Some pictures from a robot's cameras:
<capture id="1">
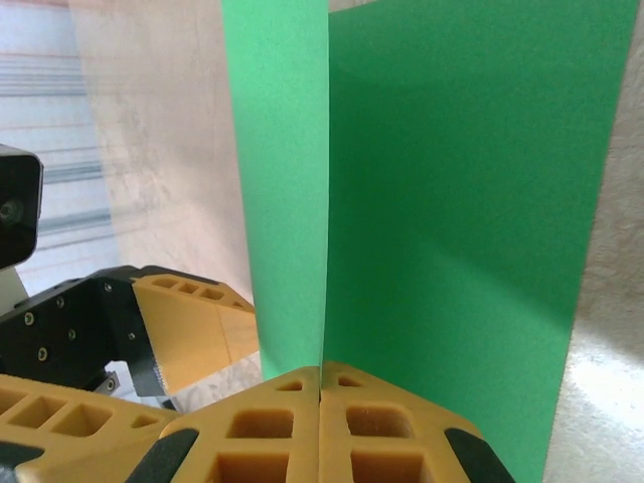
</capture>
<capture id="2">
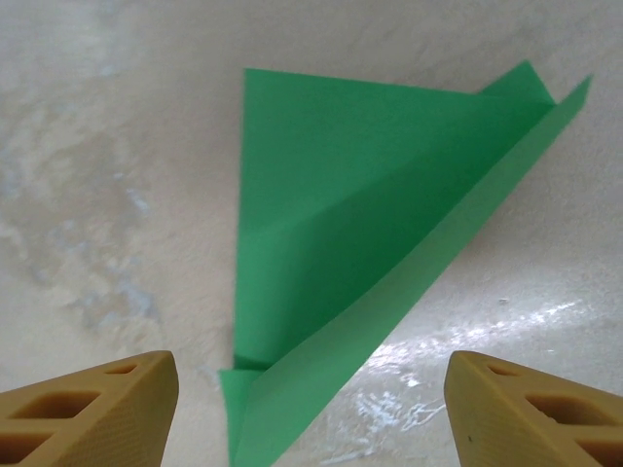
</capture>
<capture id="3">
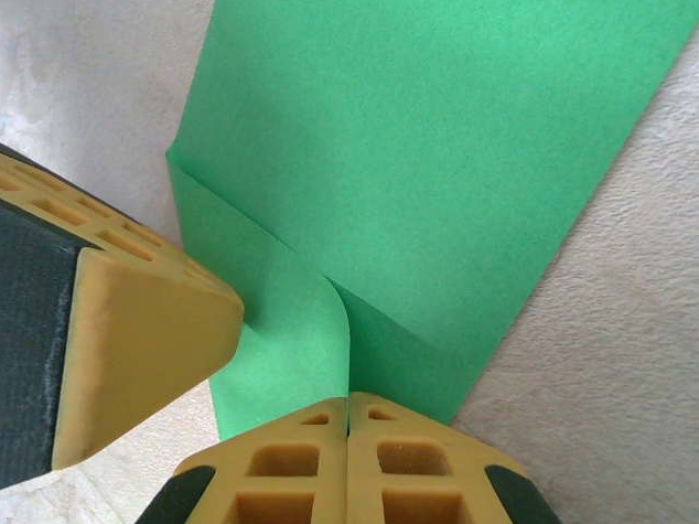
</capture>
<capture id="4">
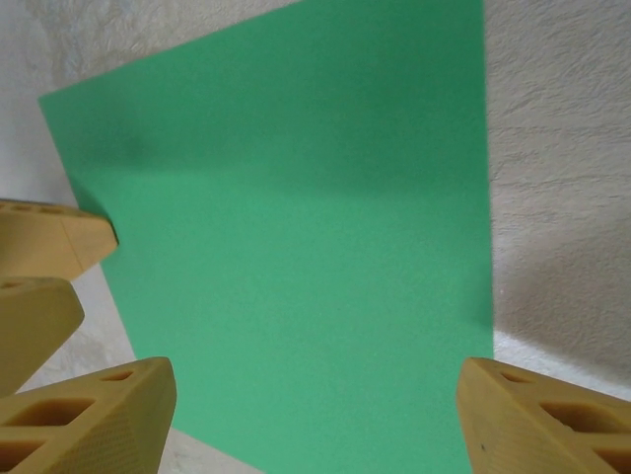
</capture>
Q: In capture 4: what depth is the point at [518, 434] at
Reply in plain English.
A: It's 6.8 centimetres away.
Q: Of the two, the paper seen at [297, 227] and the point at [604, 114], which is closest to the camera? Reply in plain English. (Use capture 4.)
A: The nearer one is the point at [604, 114].
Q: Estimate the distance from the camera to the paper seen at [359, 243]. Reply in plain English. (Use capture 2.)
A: Estimated at 12.4 centimetres.
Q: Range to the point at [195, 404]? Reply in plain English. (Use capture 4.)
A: I'd say 21.1 centimetres.
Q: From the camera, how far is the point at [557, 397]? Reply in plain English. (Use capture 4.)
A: It's roughly 7.1 centimetres from the lens.
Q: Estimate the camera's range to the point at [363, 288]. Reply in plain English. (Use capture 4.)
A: 12.1 centimetres, roughly.
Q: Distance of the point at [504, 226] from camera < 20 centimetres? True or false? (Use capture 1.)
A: True.
